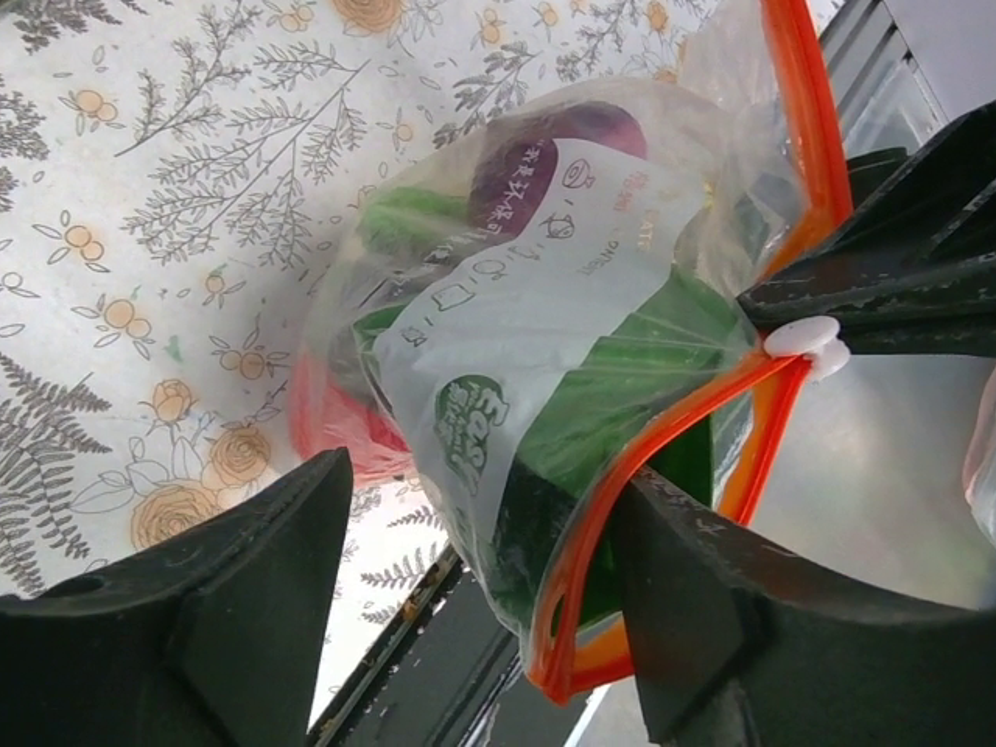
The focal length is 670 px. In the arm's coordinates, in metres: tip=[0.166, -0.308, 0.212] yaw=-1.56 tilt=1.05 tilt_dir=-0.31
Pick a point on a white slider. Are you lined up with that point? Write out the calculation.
White slider: pixel (803, 338)
Going straight down, the gripper lands at: (474, 464)
Offset right in the image ~ 0.059 m
Offset up in the image ~ 0.027 m
Image right, in the arm's axes = (cos(yaw), sin(yaw)) = (cos(-1.56), sin(-1.56)) = (0.011, -1.000)
Image up, in the arm's axes = (-sin(yaw), cos(yaw)) = (1.000, 0.011)
Move = offset right * image right + offset up * image up = 0.059 * (0.011, -1.000) + 0.027 * (1.000, 0.011) = (0.028, -0.059) m
Goal = tip + move = (0.166, -0.308) + (0.028, -0.059) = (0.194, -0.367) m
Distance to move = sqrt(0.028**2 + (-0.059)**2) = 0.065 m
Lined up (within 0.02 m)? 0.065 >= 0.02, so no
